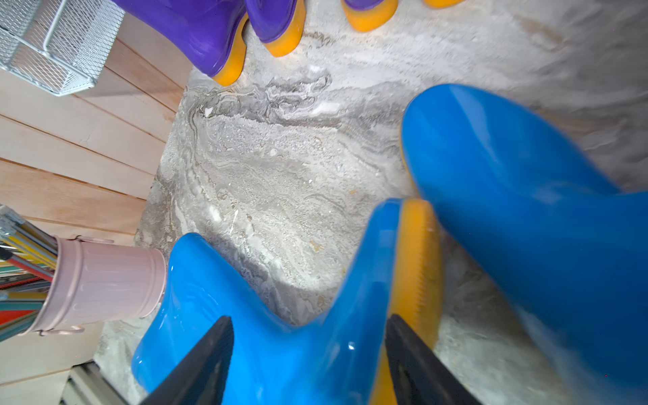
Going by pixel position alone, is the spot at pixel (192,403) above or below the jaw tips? In the picture, the spot at pixel (192,403) is below the jaw tips.
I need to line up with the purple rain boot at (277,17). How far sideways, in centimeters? Seen from the wrist camera, the purple rain boot at (277,17) is offset from the fingertips by 4.5 cm left.
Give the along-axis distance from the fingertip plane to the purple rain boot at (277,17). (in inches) Measured along the approach axis, the fingertips are short of the purple rain boot at (277,17) by 11.4 in.
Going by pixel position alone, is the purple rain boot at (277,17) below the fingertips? No.
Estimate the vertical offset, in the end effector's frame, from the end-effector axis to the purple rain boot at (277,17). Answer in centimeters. The TCP, moving up or down in the gripper's own frame to center on the purple rain boot at (277,17), needs to go 15.2 cm up.
